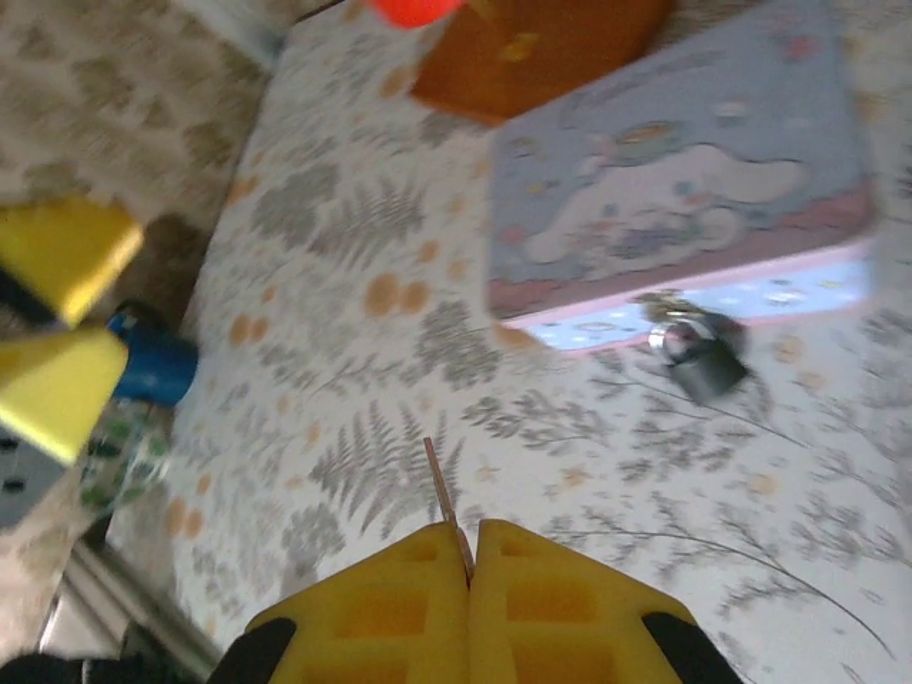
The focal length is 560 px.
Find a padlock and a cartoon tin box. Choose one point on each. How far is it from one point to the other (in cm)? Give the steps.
Padlock: at (707, 369), depth ≈ 27.1 cm
Cartoon tin box: at (701, 174), depth ≈ 24.7 cm
Offset in the image plane ≈ 8.9 cm
Depth offset = 27.1 - 24.7 = 2.4 cm
Total distance = √(offset in the image plane² + depth offset²) = √(8.9² + 2.4²) = 9.2 cm
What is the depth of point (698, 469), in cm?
28.1
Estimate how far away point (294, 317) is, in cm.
54.5
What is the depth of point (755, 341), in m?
0.282
